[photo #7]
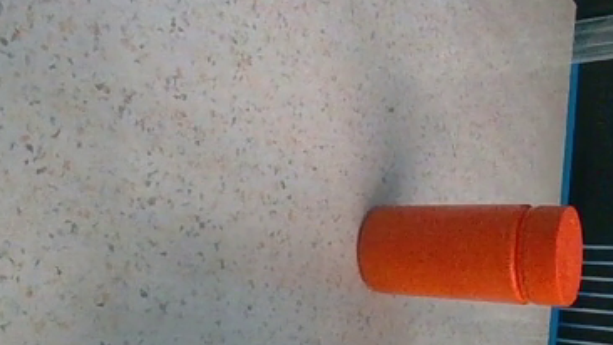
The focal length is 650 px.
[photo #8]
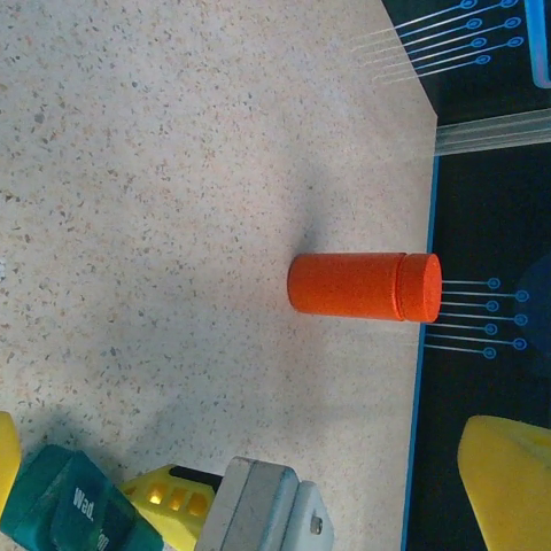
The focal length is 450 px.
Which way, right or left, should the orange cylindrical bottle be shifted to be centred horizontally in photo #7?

left

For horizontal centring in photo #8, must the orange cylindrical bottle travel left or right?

left

